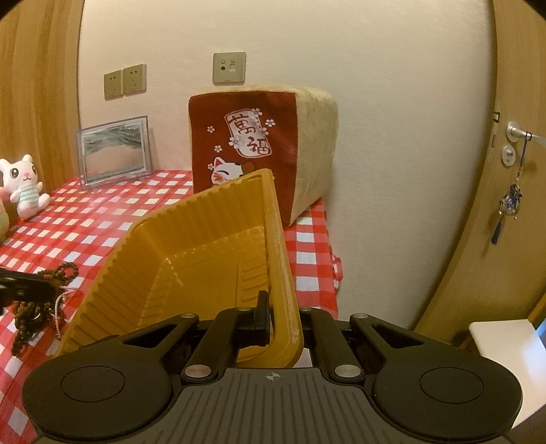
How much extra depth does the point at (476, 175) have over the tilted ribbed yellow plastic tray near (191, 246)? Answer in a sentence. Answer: Relative to the tilted ribbed yellow plastic tray near (191, 246), the point at (476, 175) is further back by 25.9 cm.
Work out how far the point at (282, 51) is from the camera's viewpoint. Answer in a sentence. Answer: The point at (282, 51) lies at roughly 48.9 cm from the camera.
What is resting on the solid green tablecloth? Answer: The tablecloth isn't solid green; it has a red and white checked pattern.
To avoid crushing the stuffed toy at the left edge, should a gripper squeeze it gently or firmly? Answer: Gently
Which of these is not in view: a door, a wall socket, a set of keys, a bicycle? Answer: Bicycle
